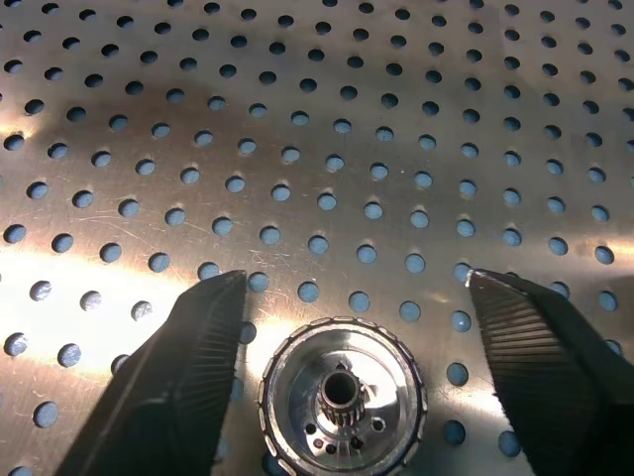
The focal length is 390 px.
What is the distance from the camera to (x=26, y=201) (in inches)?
4.92

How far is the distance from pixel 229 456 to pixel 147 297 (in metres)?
0.050

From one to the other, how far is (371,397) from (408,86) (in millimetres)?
118

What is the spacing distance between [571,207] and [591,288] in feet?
0.095

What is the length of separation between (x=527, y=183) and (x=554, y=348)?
3.43 inches

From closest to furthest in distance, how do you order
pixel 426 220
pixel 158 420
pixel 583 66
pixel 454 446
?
pixel 158 420
pixel 454 446
pixel 426 220
pixel 583 66

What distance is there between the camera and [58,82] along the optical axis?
14.5 centimetres

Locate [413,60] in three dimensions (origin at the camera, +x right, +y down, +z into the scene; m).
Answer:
(0.042, -0.072, 0.160)

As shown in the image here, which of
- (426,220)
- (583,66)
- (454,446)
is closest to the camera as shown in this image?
(454,446)

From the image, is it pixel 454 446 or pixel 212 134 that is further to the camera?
pixel 212 134

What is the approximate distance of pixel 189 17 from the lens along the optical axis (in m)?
0.162

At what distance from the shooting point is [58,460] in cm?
9.7

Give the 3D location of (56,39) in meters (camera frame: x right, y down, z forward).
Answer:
(-0.100, -0.078, 0.153)

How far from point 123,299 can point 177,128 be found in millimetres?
63

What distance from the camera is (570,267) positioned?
127mm

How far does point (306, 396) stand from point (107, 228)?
0.265 ft

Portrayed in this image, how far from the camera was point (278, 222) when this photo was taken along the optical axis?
0.128 metres

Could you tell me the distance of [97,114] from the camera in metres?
0.140

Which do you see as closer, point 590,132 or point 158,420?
point 158,420

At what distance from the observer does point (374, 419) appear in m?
0.091

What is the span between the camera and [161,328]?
0.072 metres

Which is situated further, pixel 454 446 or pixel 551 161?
pixel 551 161

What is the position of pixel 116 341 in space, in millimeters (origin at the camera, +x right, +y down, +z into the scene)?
(-55, 30, 110)
